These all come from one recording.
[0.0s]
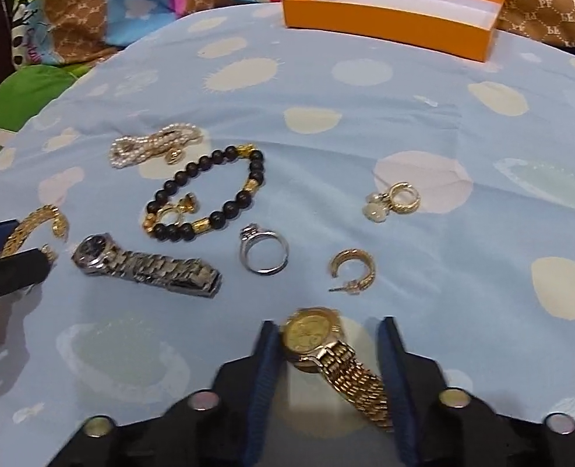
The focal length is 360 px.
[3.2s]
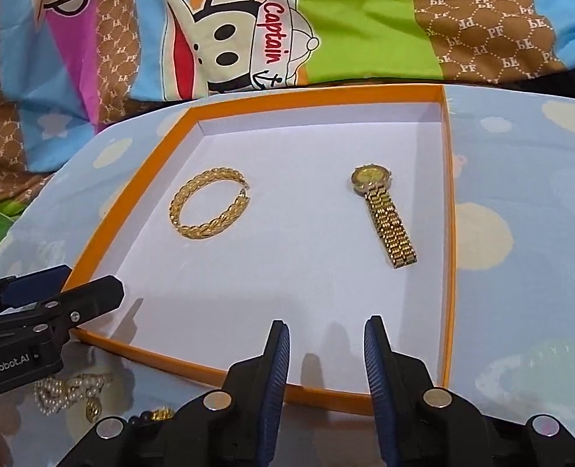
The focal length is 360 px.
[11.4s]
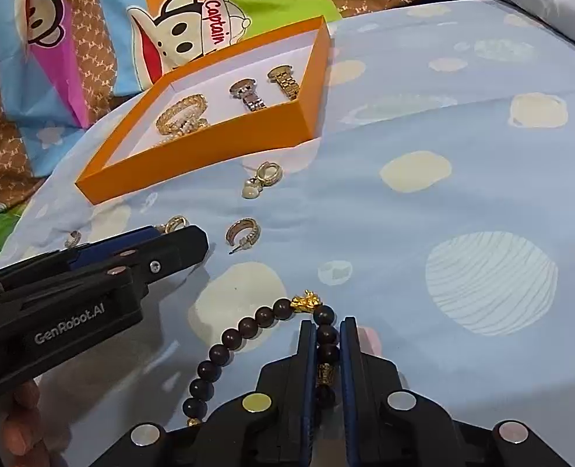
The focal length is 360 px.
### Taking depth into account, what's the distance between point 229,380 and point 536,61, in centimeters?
about 28.0 cm

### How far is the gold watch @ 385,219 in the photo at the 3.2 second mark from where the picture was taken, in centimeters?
about 18.6 cm

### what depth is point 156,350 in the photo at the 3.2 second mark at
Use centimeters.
about 17.1 cm

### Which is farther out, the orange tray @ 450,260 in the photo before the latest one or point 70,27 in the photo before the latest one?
point 70,27 in the photo before the latest one

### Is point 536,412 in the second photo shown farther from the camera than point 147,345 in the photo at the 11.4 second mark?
no

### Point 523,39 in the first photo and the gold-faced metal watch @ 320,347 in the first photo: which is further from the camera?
point 523,39 in the first photo

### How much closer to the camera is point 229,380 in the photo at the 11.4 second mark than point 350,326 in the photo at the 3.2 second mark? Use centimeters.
2.3 cm

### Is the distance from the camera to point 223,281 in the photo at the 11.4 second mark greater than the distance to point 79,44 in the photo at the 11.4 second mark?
no

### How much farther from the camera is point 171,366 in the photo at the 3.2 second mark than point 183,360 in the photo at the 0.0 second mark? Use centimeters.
2.4 cm

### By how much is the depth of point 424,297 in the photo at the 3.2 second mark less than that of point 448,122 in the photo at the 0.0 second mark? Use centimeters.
4.2 cm

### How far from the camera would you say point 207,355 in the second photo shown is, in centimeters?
about 16.3 cm

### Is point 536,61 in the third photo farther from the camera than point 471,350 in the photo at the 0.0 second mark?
yes

